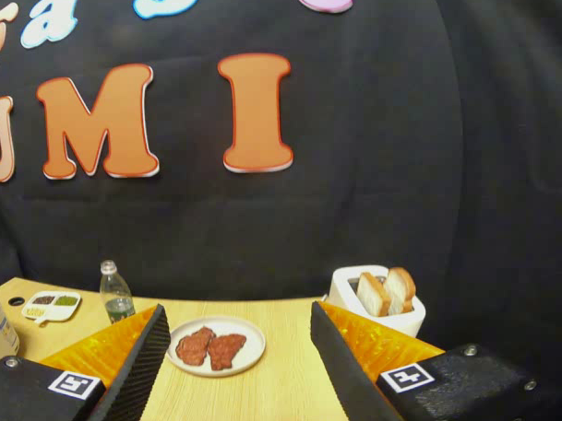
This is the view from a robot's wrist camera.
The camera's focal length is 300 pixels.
<question>Camera distance of point x=326, y=218?</question>
<answer>Depth: 722 mm.</answer>
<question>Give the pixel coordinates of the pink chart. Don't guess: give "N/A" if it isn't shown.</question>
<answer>N/A</answer>
<question>Which has the larger distance to the camera, point x=342, y=29 or the table at x=277, y=393? Don't guess: give "N/A" if it isn't shown.</question>
<answer>Point x=342, y=29 sits farther back.</answer>
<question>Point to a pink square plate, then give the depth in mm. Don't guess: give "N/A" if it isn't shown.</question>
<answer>N/A</answer>
